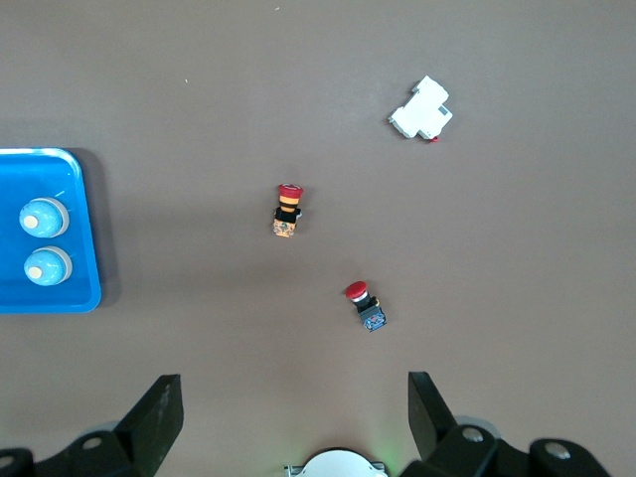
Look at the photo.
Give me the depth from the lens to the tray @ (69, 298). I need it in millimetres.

about 635 mm

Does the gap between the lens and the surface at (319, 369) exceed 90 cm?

no

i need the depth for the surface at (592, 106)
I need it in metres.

about 0.568 m

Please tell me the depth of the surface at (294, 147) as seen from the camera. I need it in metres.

about 0.588 m

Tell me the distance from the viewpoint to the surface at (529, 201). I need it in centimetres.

about 60.3 cm

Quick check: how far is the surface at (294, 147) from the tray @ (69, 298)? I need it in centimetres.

about 45.1 cm

